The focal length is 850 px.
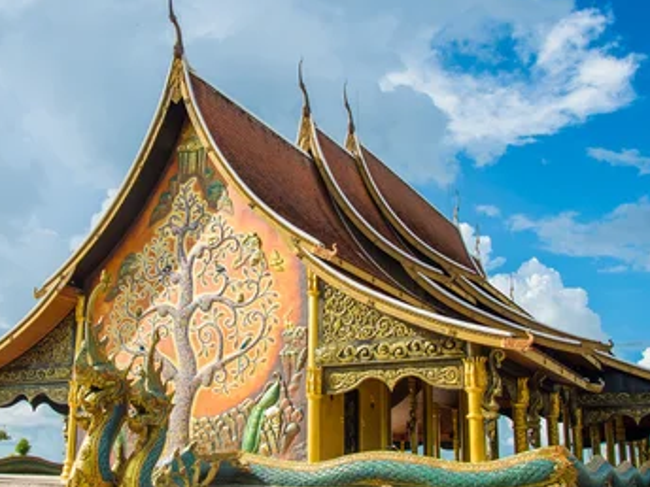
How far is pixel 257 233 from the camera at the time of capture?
10783 mm

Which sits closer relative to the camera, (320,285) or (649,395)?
(320,285)

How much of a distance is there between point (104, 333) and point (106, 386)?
4852mm

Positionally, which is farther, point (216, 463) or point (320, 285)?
point (320, 285)

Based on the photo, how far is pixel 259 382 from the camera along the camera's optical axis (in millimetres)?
10064

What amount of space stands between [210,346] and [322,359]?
5.43ft

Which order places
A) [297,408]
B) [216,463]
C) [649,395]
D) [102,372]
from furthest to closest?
[649,395] > [297,408] > [216,463] > [102,372]

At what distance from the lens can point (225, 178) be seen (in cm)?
1116

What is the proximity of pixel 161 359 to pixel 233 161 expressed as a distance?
276cm

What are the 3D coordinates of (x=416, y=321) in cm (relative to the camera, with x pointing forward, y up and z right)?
(895, -82, 95)

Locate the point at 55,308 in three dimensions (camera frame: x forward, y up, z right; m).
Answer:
(11.87, -0.92, -3.82)

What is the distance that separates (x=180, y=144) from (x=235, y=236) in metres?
1.81

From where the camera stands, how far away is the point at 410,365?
9.17m

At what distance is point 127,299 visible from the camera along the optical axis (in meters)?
11.6

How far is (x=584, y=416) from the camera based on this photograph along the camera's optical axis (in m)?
15.4

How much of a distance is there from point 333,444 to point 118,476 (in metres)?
3.54

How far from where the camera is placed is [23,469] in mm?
13905

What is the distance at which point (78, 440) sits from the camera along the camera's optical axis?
11.4 meters

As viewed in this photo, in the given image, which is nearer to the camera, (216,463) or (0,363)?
(216,463)

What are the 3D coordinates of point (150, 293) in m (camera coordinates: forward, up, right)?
(11.42, -0.68, -2.37)

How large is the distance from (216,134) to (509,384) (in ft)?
16.4

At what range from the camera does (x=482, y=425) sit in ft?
28.2

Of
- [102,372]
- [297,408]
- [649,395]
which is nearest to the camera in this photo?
[102,372]
